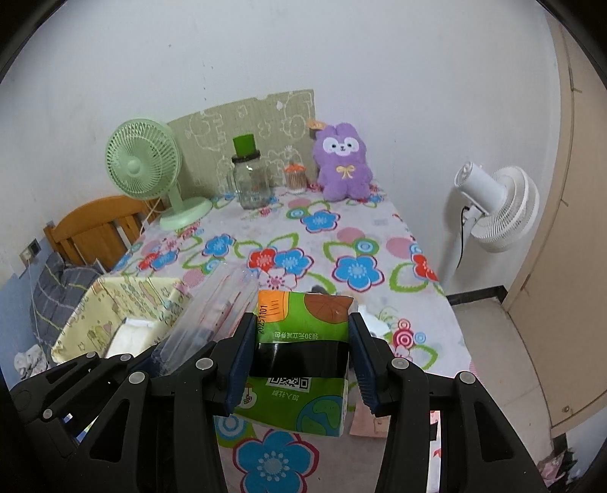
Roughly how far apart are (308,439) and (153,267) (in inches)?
17.65

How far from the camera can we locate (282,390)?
9.3 cm

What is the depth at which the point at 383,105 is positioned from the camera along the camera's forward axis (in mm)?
518

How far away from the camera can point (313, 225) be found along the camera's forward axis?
475mm

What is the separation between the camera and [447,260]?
2.790 feet

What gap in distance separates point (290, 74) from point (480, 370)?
1.347 m

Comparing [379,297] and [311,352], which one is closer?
[311,352]

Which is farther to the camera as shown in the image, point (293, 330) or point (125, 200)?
point (125, 200)

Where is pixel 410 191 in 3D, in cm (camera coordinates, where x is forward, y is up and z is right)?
(67.7, 22.3, 35.3)

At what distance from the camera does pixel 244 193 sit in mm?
544

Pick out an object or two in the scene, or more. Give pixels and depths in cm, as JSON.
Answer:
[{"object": "green tissue pack", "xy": [300, 341], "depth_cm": 10.4}]

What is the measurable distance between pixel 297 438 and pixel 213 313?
0.516ft

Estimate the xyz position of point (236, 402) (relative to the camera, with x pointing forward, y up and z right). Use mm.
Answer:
(71, -51, -24)

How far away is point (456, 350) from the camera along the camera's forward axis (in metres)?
0.224

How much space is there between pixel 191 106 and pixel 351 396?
75.6 cm

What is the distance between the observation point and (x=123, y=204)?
65.7 centimetres

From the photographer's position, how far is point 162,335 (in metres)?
0.195
